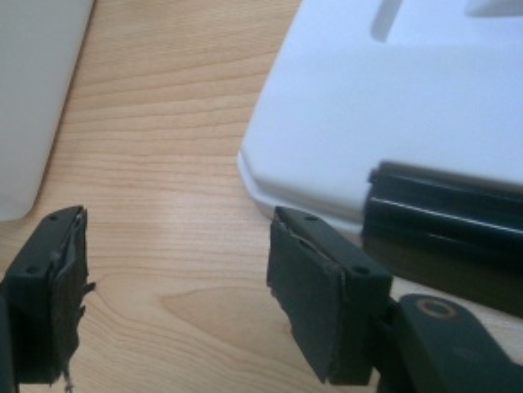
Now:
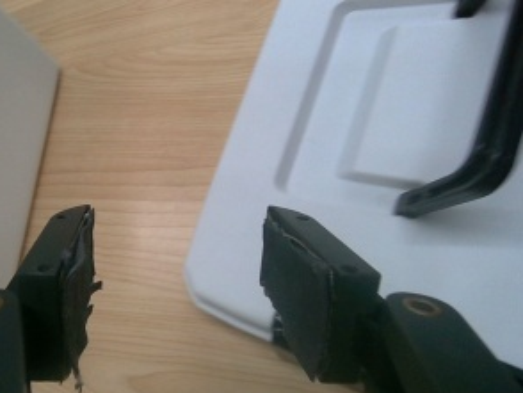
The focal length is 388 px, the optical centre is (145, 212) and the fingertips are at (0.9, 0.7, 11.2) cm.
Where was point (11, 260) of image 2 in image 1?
[39, 166]
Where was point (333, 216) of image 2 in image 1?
[454, 61]
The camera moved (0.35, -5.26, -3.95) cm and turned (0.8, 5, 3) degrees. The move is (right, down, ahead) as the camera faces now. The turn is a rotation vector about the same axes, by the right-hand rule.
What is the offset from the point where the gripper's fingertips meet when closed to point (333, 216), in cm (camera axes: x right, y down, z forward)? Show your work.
Match in image 1: (454, 61)
Lens distortion: small
Without the rotation = (454, 61) rotated by (-0.8, -5, -3) degrees = (393, 62)
Parallax in y = 62 - 216 = -154 px
Pixels from centre = 62 - 212 = -150 px
Depth = (focal length · move down - pixels from centre · move ahead) / parallax = (388 · (-5.26) - (-150) · (-3.95)) / (-154) = (-2040.88 - 592.5) / (-154) = -2633.38 / (-154) = 17.1 cm
Right of the camera = (x - centre x) · depth / focal length = (333 - 145) · 17.1 / 388 = 8.3 cm
Down from the camera = (y - centre y) · depth / focal length = (216 - 212) · 17.1 / 388 = 0.2 cm
From the fingertips = (right, down, depth) - fingertips = (8.3, 0.2, 17.1) - (0.9, 0.7, 11.2) = (7.4, -0.5, 5.9) cm
Between the fingers? no
